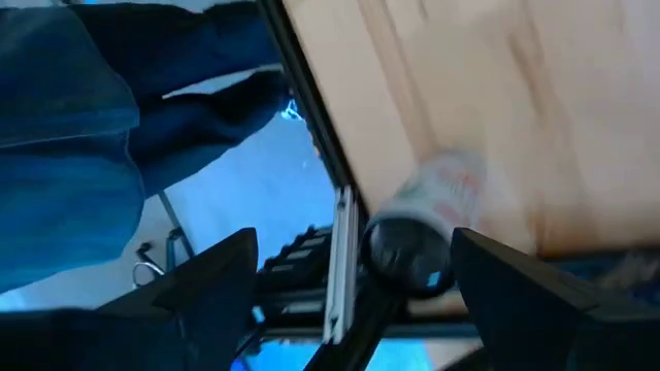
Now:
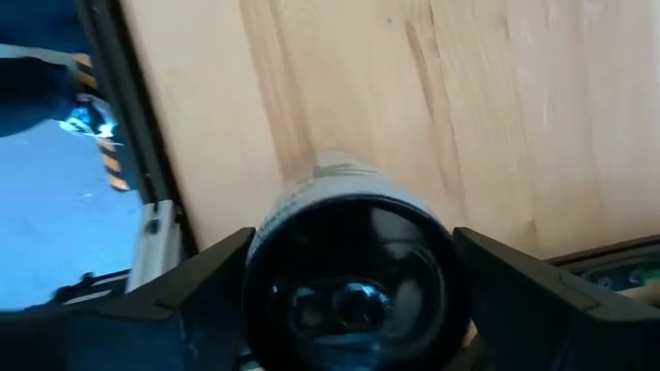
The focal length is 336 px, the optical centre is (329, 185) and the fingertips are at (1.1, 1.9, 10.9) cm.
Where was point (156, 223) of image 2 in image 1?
[343, 201]
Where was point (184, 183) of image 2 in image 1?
[355, 172]
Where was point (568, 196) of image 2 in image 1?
out of view
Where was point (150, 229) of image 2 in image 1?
[340, 205]
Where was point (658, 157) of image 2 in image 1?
out of view
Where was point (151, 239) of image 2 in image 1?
[341, 212]
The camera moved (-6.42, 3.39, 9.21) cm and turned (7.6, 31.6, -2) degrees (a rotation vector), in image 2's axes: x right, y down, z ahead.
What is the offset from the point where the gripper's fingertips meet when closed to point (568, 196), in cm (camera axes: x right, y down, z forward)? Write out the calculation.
Same point in image 1: out of view, so can't triangulate
Estimated depth ≈ 23.4 cm
Right of the camera ≈ 16.9 cm
Down from the camera ≈ 0.7 cm
Offset = (right, down, depth) − fingertips = (16.9, 0.7, 23.4) − (1.1, 1.9, 10.9) = (15.8, -1.2, 12.5) cm
Is that point where the fingertips would close? no
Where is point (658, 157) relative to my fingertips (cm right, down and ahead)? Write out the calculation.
Same point in image 1: out of view, so can't triangulate
Estimated depth ≈ 23.1 cm
Right of the camera ≈ 22.9 cm
Down from the camera ≈ -2.0 cm
Offset = (right, down, depth) − fingertips = (22.9, -2.0, 23.1) − (1.1, 1.9, 10.9) = (21.8, -3.9, 12.2) cm
Is that point where the fingertips would close? no
